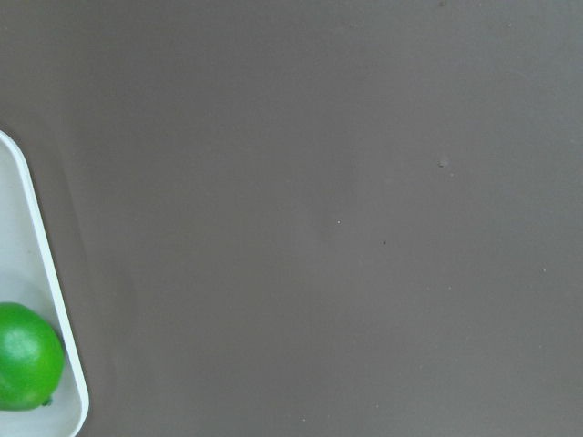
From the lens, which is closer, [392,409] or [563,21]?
[563,21]

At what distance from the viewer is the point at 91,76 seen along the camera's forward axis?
0.26 metres

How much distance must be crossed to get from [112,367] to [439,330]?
222mm

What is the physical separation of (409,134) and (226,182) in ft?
0.39

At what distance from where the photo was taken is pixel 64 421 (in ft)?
0.96

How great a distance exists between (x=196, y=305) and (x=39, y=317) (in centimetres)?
9.7

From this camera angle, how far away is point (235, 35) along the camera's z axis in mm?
254

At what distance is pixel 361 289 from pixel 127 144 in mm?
175

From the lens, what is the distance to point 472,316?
27.3 centimetres

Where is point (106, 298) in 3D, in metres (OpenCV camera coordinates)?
(-0.125, 0.054, 0.282)

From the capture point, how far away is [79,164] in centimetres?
26.9

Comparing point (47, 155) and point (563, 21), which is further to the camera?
point (47, 155)

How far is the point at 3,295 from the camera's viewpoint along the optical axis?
28.3 cm

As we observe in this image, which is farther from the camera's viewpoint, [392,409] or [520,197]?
[392,409]

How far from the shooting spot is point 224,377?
287 millimetres

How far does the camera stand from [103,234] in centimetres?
27.6

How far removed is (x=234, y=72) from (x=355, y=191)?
10.5 cm

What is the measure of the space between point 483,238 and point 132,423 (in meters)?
0.27

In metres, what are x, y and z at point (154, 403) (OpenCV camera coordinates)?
(-0.096, 0.130, 0.292)

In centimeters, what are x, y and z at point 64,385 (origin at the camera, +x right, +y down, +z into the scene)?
(-15.8, 11.6, 29.0)

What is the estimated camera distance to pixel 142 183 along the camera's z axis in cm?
27.0
